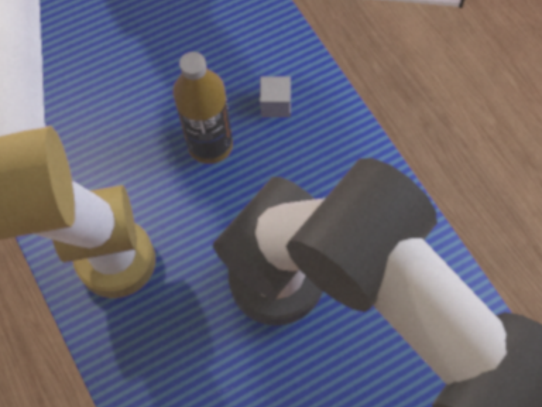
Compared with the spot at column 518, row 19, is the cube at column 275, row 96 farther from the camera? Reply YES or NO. NO
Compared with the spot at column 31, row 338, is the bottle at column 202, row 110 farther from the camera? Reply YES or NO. NO
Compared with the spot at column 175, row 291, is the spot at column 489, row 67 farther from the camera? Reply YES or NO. YES
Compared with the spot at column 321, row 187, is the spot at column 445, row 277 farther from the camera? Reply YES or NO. NO
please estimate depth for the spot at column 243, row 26 Somewhere near 119.8 centimeters.
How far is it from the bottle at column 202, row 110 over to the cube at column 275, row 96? About 15.4 centimeters apart.
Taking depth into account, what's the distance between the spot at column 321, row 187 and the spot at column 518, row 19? 130.2 centimeters or so.
